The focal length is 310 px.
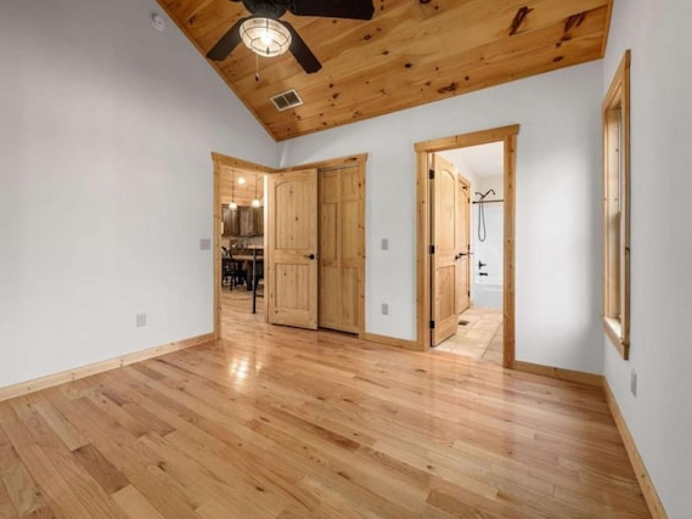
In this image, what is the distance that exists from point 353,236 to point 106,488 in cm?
304

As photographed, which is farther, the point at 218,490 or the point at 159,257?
the point at 159,257

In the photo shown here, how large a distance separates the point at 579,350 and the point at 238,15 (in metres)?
4.24

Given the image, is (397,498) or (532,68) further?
(532,68)

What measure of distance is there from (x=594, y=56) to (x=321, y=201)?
2911 millimetres

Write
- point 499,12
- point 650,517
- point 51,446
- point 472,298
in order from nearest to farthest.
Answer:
point 650,517
point 51,446
point 499,12
point 472,298

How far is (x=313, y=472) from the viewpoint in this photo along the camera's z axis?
153 centimetres

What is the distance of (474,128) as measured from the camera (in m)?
2.97

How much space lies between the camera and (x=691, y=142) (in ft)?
3.52

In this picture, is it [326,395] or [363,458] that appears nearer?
[363,458]

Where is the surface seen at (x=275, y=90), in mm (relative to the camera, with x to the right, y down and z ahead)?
(-813, -1945, 3604)

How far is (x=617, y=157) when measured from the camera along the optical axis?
2.36 meters

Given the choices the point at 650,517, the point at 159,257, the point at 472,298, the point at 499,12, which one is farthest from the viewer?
the point at 472,298

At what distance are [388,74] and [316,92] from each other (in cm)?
86

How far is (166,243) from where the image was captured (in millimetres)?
3214

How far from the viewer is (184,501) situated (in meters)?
1.35

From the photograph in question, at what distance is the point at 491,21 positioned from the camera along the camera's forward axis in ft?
7.87

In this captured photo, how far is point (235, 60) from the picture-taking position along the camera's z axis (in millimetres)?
3416

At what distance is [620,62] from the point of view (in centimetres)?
191

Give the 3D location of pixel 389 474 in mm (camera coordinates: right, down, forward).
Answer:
(210, 1033, 1513)

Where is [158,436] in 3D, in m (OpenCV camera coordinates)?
(-1.08, 1.03, 1.81)

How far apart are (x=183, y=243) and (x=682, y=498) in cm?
381

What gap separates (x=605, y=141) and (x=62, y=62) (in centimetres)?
429
